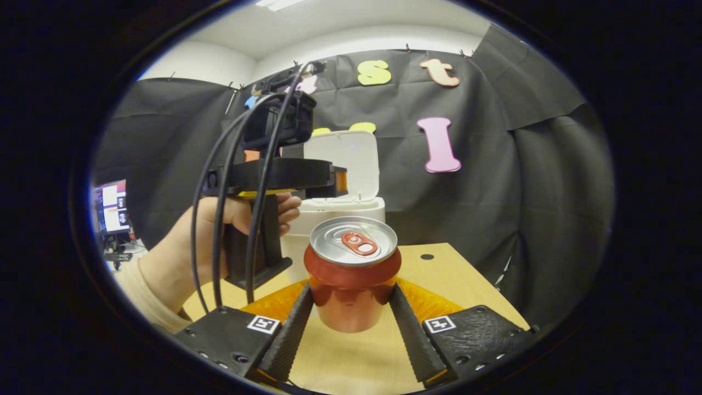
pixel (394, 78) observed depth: 70.0 cm
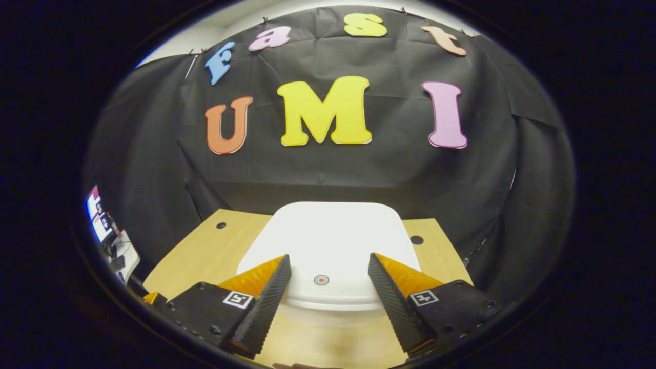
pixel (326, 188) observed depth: 64.7 cm
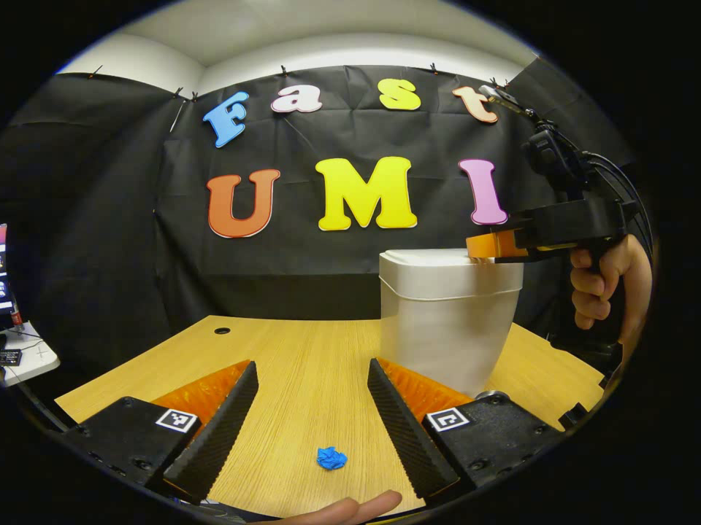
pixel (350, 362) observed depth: 51.5 cm
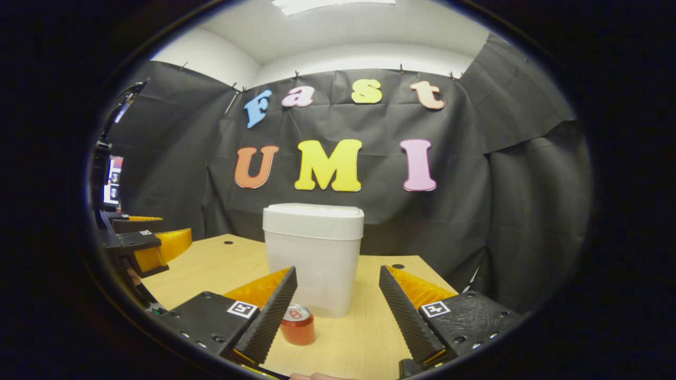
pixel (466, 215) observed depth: 68.0 cm
